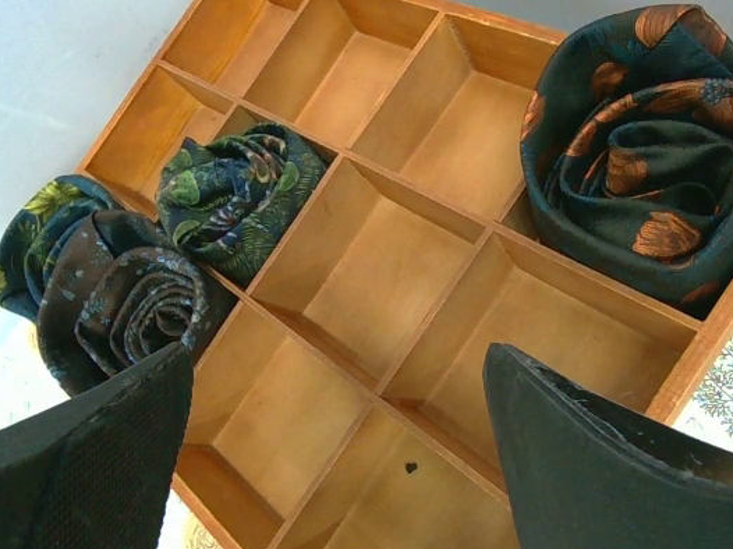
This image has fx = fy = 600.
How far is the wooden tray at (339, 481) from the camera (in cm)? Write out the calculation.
True size ≈ 25.8 cm
Opposite edges: (215, 535), (552, 30)
Size in the image = √((552 − 215)² + (535 − 30)²) = 607 px
Distance = focal length × true size / size in the image = 600 × 25.8 / 607 = 25.5 cm
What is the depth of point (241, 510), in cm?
27.6
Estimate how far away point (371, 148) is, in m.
0.297
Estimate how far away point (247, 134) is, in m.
0.322
